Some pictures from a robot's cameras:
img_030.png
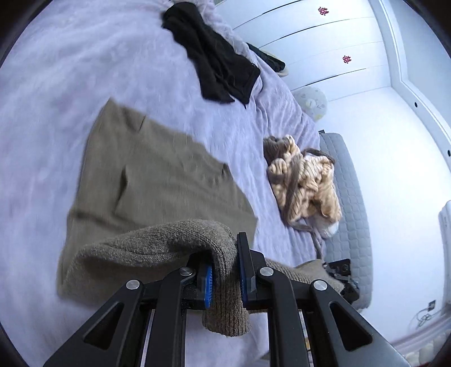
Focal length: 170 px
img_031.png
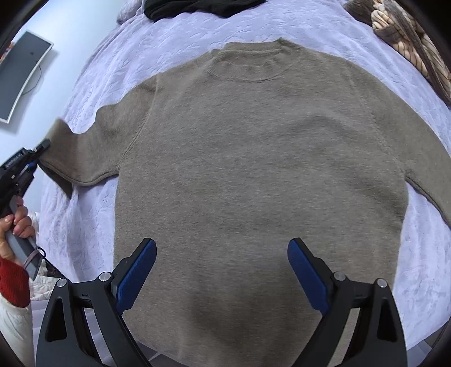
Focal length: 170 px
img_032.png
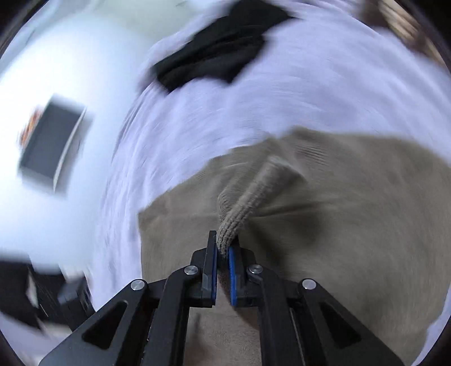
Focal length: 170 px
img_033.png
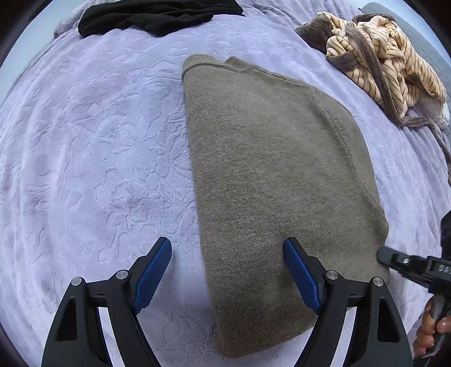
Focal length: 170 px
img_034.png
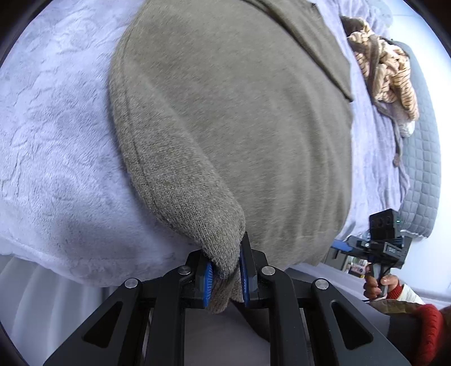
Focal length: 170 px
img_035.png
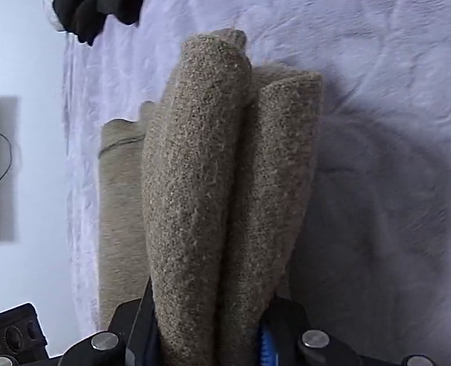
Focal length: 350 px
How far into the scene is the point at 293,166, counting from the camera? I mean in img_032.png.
168 millimeters
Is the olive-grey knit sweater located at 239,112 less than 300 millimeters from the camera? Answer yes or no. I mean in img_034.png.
yes
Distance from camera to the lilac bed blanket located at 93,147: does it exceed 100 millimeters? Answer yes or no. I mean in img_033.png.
yes
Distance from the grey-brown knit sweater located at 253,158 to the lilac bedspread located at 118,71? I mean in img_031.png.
407 millimeters
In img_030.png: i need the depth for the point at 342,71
1370 millimeters
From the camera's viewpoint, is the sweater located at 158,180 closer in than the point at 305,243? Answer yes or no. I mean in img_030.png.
yes
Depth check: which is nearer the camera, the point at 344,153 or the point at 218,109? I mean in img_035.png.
the point at 218,109
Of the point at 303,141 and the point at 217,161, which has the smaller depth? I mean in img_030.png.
the point at 217,161
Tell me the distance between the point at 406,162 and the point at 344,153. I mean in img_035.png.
35 millimeters
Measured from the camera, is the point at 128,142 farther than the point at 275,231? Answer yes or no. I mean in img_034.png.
no
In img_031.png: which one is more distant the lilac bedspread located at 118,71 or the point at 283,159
the lilac bedspread located at 118,71
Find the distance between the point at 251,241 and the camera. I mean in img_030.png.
495 millimeters
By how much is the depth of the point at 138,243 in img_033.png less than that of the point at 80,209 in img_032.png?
958 millimeters
